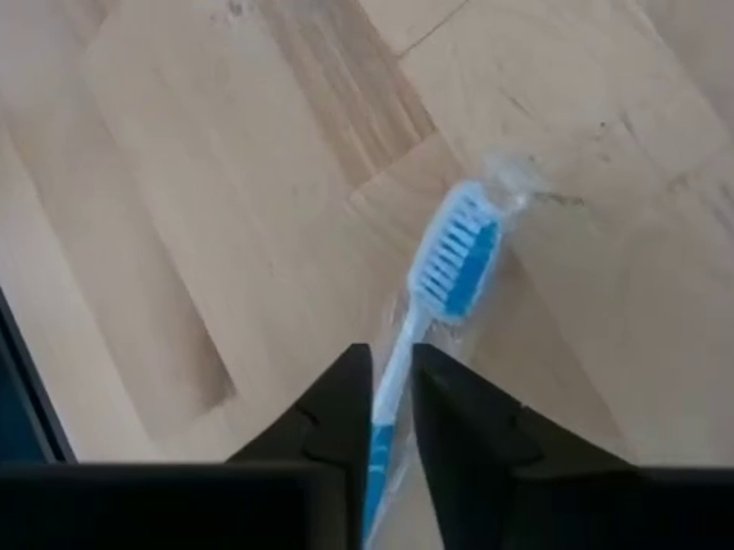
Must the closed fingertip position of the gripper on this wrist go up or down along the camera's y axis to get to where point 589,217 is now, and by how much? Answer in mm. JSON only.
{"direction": "up", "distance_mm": 31}

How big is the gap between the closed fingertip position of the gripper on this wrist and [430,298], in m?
0.017

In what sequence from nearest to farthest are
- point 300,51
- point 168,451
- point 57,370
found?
point 300,51
point 168,451
point 57,370

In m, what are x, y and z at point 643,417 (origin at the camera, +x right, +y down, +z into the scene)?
(0.059, 0.031, 0.108)

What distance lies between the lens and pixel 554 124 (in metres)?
0.109

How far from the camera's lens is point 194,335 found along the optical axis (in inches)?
6.20

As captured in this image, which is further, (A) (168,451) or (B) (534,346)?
(A) (168,451)

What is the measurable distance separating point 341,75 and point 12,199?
0.150 metres

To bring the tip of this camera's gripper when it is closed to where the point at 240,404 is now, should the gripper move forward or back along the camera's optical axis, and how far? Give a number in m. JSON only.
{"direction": "forward", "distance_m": 0.043}

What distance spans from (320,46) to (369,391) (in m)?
0.094

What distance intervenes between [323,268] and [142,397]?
0.089 m

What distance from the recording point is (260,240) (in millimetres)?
143

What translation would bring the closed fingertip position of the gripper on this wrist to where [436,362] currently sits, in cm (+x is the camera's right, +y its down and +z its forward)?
(0.8, -0.3, -1.6)

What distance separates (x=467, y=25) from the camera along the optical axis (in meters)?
0.114

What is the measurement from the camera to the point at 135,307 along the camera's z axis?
0.167 meters

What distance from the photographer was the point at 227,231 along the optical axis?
148 mm

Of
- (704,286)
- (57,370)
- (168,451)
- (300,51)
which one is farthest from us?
(57,370)

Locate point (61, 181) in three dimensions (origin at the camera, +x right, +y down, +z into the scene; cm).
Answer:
(-11.3, -3.5, 17.6)

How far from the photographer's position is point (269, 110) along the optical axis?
13.7 cm

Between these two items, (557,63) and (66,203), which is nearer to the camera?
(557,63)

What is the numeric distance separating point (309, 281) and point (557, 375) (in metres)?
0.067

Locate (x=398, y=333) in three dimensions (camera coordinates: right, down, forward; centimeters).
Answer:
(0.8, 1.5, 12.7)

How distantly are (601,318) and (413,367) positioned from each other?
4.3 centimetres

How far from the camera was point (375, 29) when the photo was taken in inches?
4.84

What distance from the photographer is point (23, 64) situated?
0.179 meters

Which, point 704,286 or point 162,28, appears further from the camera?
point 162,28

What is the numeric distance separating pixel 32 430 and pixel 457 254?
0.198 m
